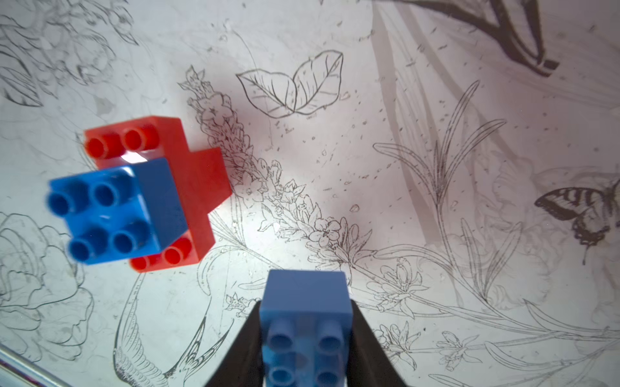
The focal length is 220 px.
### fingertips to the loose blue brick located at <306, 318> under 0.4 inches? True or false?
false

